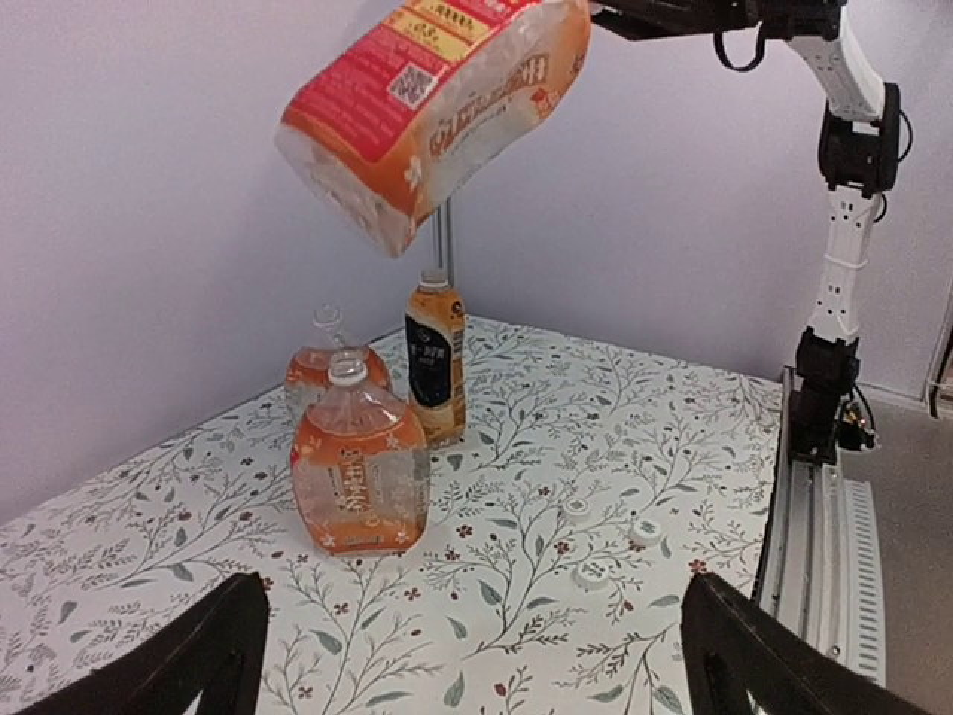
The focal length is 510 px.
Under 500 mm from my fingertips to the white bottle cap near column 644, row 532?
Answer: Yes.
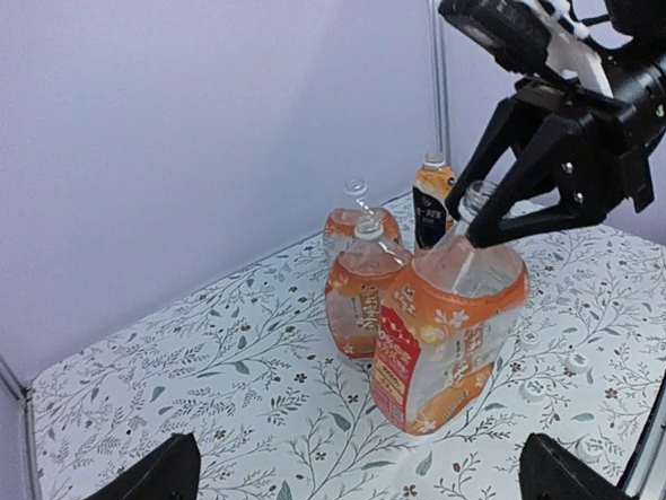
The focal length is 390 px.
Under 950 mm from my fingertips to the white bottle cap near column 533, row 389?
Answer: Yes.
